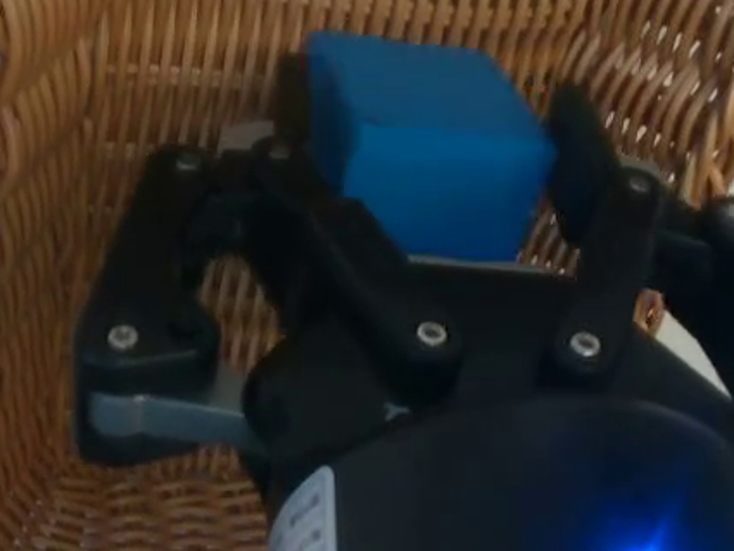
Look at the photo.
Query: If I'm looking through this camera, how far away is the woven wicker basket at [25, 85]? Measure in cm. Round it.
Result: 23
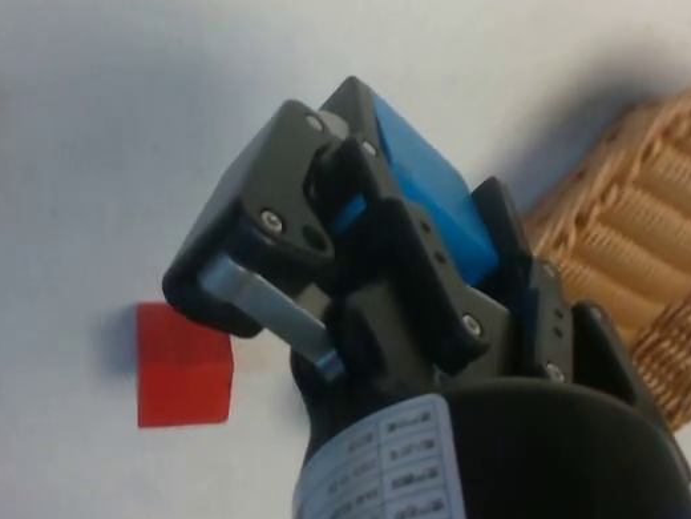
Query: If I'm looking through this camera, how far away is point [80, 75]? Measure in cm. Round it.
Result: 35
